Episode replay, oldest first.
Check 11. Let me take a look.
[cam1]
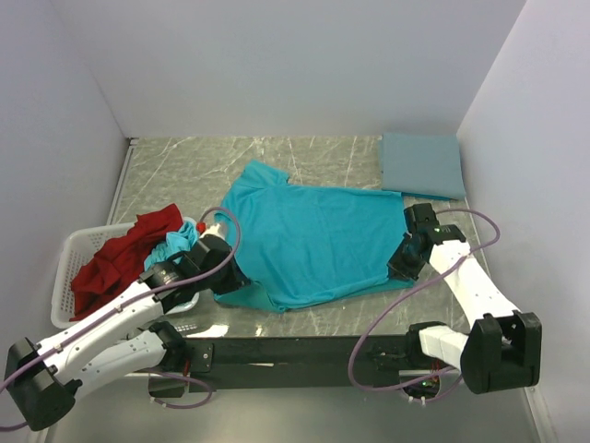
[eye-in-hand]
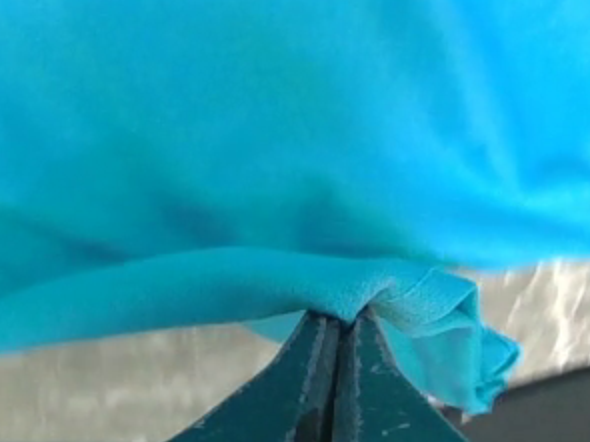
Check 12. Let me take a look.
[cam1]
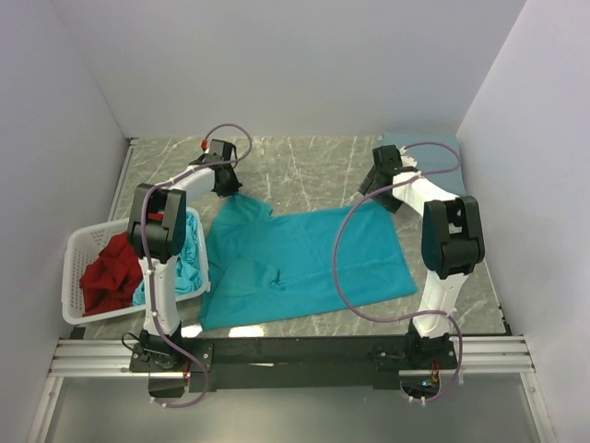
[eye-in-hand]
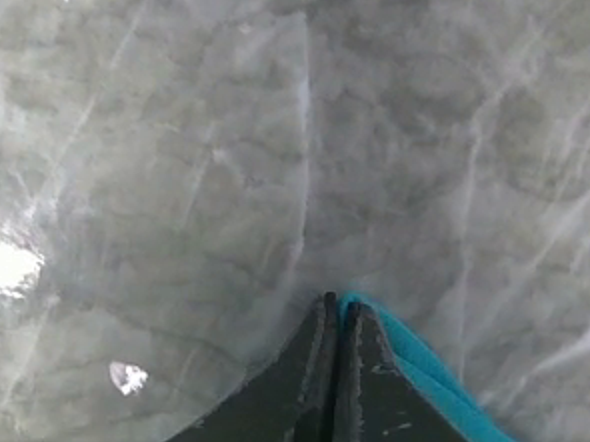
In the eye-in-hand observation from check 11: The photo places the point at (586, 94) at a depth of 292 millimetres.
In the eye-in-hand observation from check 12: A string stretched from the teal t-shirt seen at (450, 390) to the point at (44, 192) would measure 86 millimetres.
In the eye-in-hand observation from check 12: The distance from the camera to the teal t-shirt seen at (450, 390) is 158 millimetres.
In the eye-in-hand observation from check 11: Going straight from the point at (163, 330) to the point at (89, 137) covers 66 millimetres.
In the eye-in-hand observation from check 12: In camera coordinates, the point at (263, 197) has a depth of 144 millimetres.
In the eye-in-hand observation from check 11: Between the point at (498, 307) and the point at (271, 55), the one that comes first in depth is the point at (271, 55).
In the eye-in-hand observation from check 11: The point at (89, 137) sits 221 millimetres from the camera.
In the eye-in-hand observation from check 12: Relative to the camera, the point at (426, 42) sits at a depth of 140 millimetres.
